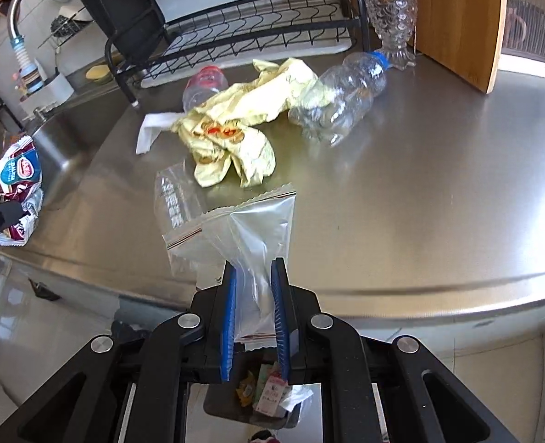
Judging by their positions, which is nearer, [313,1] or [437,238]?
[437,238]

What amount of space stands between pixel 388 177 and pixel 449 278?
0.107 m

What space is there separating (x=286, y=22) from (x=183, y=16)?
0.873 ft

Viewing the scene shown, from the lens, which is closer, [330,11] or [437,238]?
[437,238]

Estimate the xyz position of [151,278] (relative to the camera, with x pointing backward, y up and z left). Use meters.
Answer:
(-0.240, -0.054, 0.110)

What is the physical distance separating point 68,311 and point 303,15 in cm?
166.6

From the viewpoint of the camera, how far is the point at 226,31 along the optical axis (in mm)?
443

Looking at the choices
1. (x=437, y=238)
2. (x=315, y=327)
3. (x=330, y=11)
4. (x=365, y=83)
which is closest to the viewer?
(x=315, y=327)

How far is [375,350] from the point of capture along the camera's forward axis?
2.82 inches

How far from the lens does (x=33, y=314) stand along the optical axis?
48.21 inches

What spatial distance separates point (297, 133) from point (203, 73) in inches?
5.68

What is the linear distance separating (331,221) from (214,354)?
0.591 ft

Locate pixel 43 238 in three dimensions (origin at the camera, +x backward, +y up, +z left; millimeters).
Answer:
(-311, -32, 330)

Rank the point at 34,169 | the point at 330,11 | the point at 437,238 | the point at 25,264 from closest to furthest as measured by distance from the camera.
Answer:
the point at 34,169
the point at 437,238
the point at 25,264
the point at 330,11

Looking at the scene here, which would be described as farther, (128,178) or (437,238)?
(128,178)

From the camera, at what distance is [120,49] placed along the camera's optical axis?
0.384 metres

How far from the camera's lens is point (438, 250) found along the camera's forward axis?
0.194 metres

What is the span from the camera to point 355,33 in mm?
353

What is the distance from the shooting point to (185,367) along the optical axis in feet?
0.203

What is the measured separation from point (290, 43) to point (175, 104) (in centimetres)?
20.3

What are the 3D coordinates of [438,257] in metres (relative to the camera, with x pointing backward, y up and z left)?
(-0.192, -0.030, -0.130)

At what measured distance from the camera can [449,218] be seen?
20.6cm

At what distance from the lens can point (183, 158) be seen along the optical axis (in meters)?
0.320
